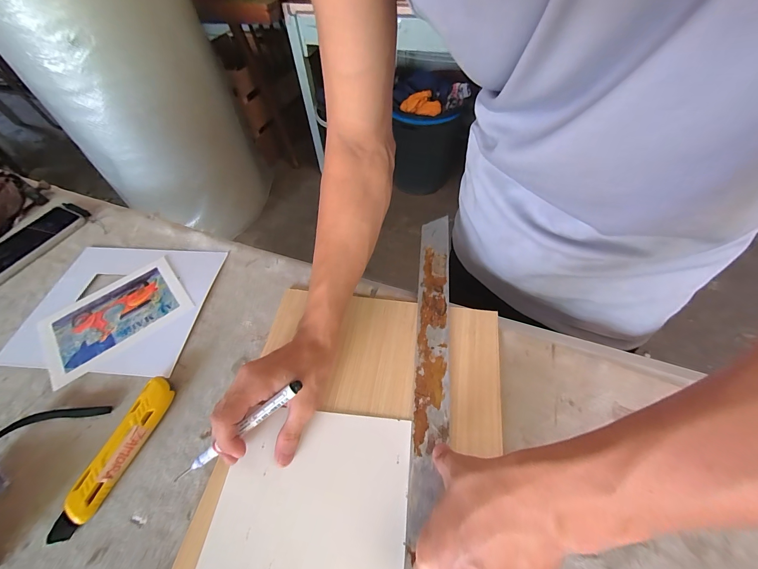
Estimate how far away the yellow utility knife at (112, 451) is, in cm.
31.4
